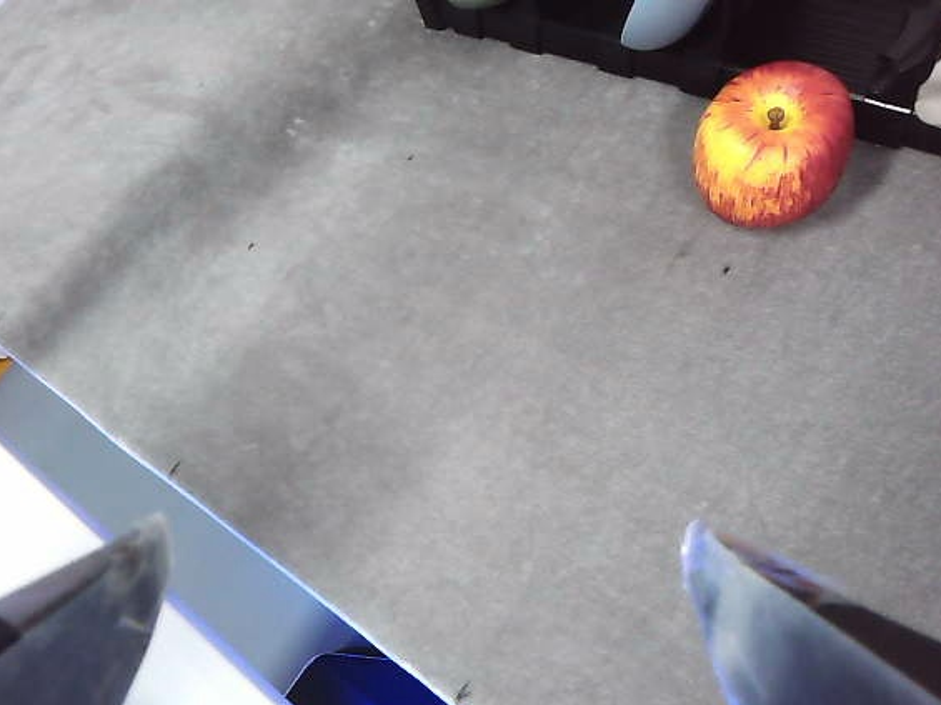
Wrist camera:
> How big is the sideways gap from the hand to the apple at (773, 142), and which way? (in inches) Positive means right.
6
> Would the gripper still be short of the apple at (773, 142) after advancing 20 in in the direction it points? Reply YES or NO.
NO
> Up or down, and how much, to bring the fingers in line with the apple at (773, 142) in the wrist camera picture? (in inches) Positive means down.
-2
